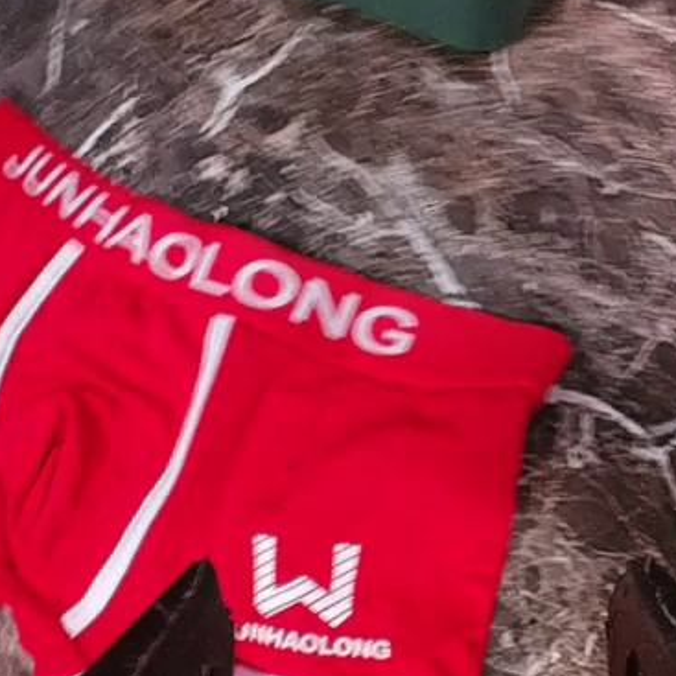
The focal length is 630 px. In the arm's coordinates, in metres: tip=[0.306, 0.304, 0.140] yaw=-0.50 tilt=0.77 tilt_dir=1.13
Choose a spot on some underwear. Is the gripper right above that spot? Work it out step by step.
Underwear: at (113, 391)
Spot straight below the gripper: (442, 564)
Offset right in the image: about -0.131 m
Offset up in the image: about 0.061 m
Image right, in the arm's axes = (cos(yaw), sin(yaw)) = (cos(-0.50), sin(-0.50)) = (0.878, -0.479)
Image up, in the arm's axes = (-sin(yaw), cos(yaw)) = (0.479, 0.878)
Move = offset right * image right + offset up * image up = -0.131 * (0.878, -0.479) + 0.061 * (0.479, 0.878) = (-0.086, 0.116) m
New position = tip + move = (0.306, 0.304) + (-0.086, 0.116) = (0.220, 0.420) m
Distance to move = sqrt((-0.086)^2 + 0.116^2) = 0.144 m
Lined up (within 0.02 m)? 0.144 >= 0.02, so no
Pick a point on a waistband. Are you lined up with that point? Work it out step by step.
Waistband: at (363, 323)
Spot straight below the gripper: (442, 564)
Offset right in the image: about -0.028 m
Offset up in the image: about 0.087 m
Image right, in the arm's axes = (cos(yaw), sin(yaw)) = (cos(-0.50), sin(-0.50)) = (0.878, -0.479)
Image up, in the arm's axes = (-sin(yaw), cos(yaw)) = (0.479, 0.878)
Move = offset right * image right + offset up * image up = -0.028 * (0.878, -0.479) + 0.087 * (0.479, 0.878) = (0.017, 0.090) m
New position = tip + move = (0.306, 0.304) + (0.017, 0.090) = (0.323, 0.394) m
Distance to move = sqrt(0.017^2 + 0.090^2) = 0.092 m
Lined up (within 0.02 m)? 0.092 >= 0.02, so no
